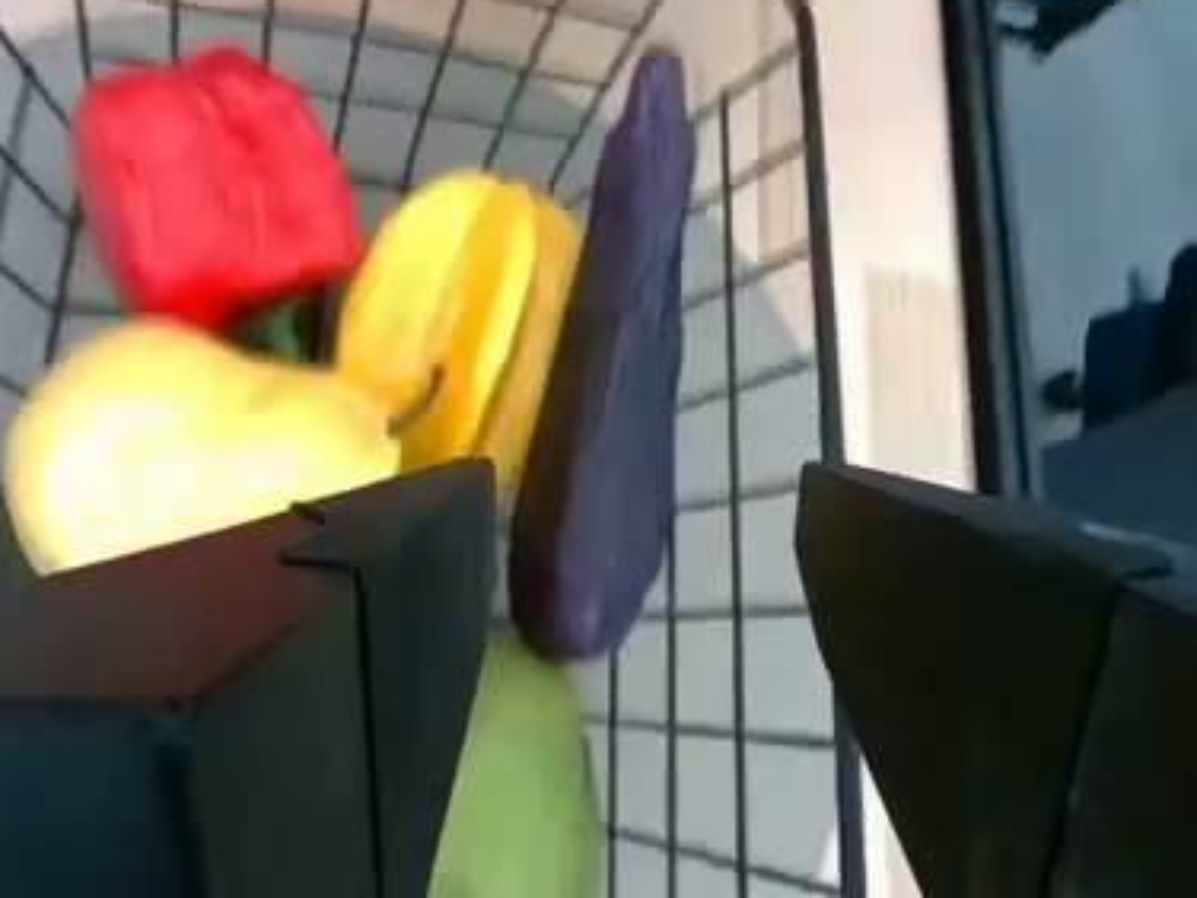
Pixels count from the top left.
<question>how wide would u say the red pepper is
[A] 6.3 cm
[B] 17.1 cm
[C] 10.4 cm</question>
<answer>[A] 6.3 cm</answer>
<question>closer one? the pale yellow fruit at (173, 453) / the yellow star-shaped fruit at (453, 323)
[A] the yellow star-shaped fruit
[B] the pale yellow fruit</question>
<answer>[B] the pale yellow fruit</answer>
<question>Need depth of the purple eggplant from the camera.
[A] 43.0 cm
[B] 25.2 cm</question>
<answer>[B] 25.2 cm</answer>
